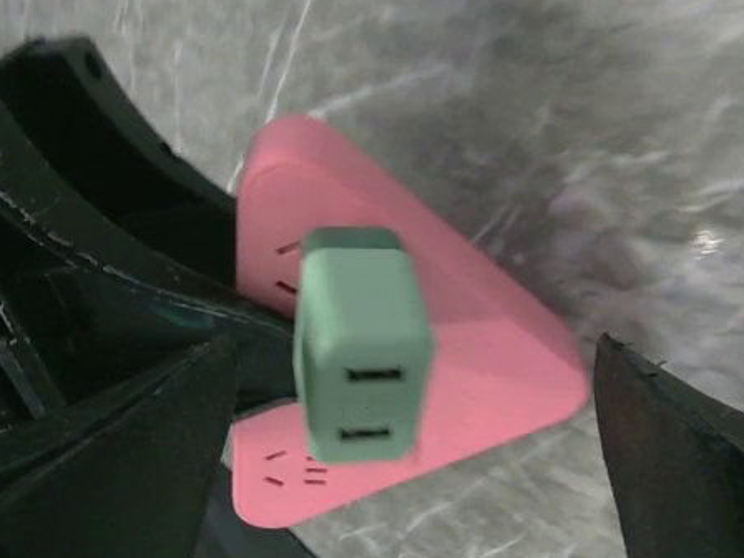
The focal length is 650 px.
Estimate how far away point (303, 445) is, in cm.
21.5
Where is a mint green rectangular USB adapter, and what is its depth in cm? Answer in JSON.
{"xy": [364, 332], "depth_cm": 13.3}
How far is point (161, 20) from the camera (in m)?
0.36
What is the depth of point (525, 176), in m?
0.24
